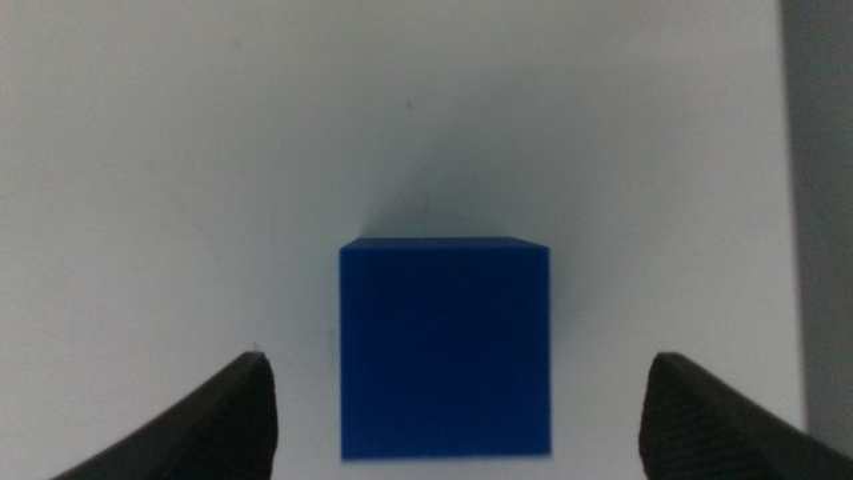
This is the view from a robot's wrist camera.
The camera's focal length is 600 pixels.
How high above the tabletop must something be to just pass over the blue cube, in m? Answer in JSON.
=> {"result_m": 0.058}
